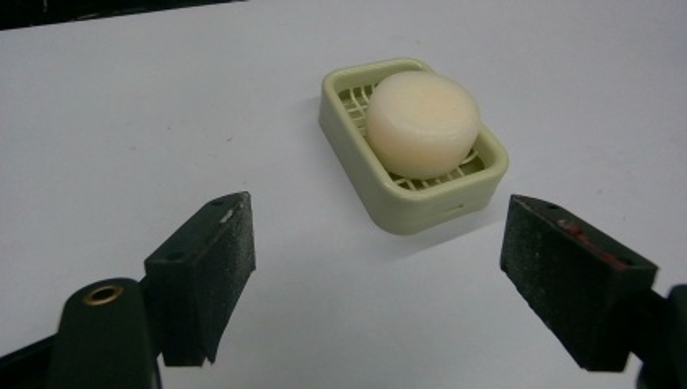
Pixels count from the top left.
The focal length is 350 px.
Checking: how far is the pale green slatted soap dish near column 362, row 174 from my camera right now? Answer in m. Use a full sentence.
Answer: Seen from the camera, the pale green slatted soap dish near column 362, row 174 lies at a depth of 0.209 meters.
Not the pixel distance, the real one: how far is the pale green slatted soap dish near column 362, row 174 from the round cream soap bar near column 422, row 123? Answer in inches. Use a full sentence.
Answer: The segment joining the pale green slatted soap dish near column 362, row 174 and the round cream soap bar near column 422, row 123 has a length of 1.8 inches.
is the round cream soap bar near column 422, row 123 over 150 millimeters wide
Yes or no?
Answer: No.
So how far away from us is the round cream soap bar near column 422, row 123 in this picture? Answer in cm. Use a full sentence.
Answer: The round cream soap bar near column 422, row 123 sits 19.2 centimeters from the camera.
